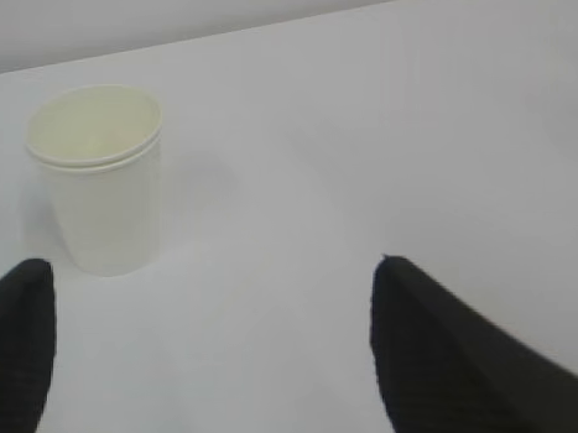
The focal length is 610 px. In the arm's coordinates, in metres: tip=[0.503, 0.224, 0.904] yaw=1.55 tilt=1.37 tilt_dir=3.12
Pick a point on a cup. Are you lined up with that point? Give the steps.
Cup: pixel (100, 182)
Spot straight below the gripper: below the image
Offset right in the image ≈ -0.053 m
Offset up in the image ≈ 0.151 m
Image right, in the arm's axes = (cos(yaw), sin(yaw)) = (cos(1.55), sin(1.55)) = (0.021, 1.000)
Image up, in the arm's axes = (-sin(yaw), cos(yaw)) = (-1.000, 0.021)
Move = offset right × image right + offset up × image up = -0.053 × (0.021, 1.000) + 0.151 × (-1.000, 0.021) = (-0.152, -0.050) m
New position = tip + move = (0.503, 0.224) + (-0.152, -0.050) = (0.351, 0.174) m
Length of the move = √((-0.152)² + (-0.050)²) = 0.160 m
Lined up (within 0.02 m)? 0.160 ≥ 0.02, so no
